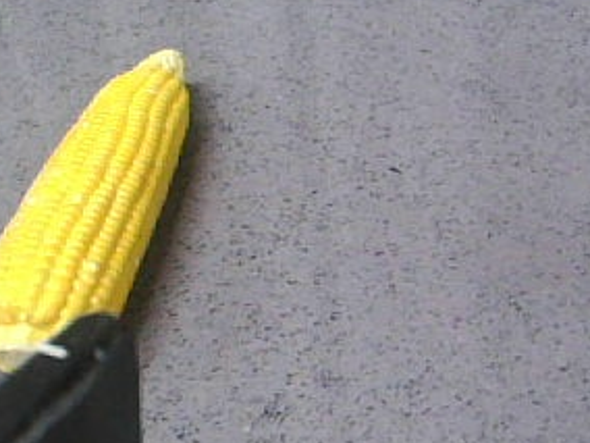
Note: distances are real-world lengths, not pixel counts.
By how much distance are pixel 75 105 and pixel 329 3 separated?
15.0 centimetres

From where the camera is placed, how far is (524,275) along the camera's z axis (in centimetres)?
40.1

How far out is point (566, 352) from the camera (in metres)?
0.372

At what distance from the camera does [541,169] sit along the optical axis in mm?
445

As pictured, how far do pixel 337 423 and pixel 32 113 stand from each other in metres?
0.237

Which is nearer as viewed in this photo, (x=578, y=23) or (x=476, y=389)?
(x=476, y=389)

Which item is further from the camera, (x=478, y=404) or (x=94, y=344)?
(x=478, y=404)

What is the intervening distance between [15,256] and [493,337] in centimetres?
17.2

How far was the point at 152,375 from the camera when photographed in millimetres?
384

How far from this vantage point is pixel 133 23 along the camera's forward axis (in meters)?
0.563

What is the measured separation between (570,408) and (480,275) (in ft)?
0.223

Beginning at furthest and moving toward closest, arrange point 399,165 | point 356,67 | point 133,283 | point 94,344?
1. point 356,67
2. point 399,165
3. point 133,283
4. point 94,344

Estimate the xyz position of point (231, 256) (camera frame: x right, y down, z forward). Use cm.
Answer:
(-2.5, 1.4, 42.4)

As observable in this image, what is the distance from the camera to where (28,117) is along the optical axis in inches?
19.94

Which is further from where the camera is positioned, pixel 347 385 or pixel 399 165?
pixel 399 165

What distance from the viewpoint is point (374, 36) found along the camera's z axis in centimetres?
53.5

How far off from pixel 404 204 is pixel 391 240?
0.072ft

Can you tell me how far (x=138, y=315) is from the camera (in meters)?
0.406

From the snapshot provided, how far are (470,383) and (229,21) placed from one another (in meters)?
0.271

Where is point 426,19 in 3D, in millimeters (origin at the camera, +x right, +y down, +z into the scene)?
(71, -109, 542)

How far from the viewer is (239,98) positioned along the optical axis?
503mm

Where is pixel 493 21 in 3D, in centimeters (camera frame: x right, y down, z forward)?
(10.6, -10.6, 53.5)

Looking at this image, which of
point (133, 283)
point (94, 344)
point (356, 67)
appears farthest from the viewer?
point (356, 67)
